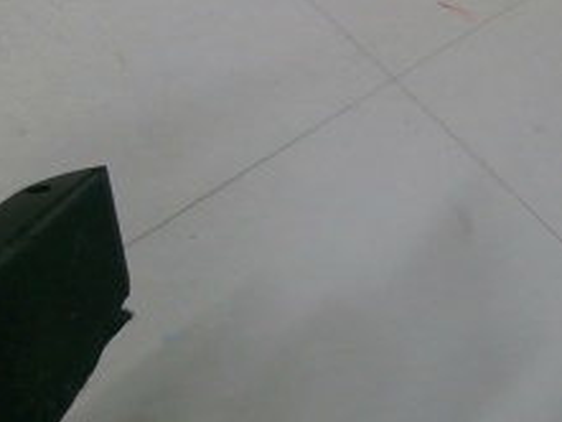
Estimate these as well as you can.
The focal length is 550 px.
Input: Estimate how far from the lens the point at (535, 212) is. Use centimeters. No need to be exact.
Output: About 15 cm.
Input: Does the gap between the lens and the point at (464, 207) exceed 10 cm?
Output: Yes.
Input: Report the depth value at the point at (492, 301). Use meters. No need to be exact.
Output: About 0.14 m.
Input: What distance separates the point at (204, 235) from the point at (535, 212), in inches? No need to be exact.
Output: About 4 in.
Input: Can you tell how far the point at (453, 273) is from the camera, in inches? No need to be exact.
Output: About 5 in.
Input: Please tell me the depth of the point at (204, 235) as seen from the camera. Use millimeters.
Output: About 140 mm.
